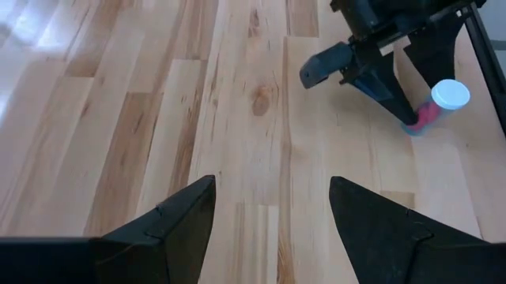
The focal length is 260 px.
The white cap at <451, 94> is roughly 2.6 cm across.
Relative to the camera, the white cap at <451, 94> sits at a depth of 20.7 cm.
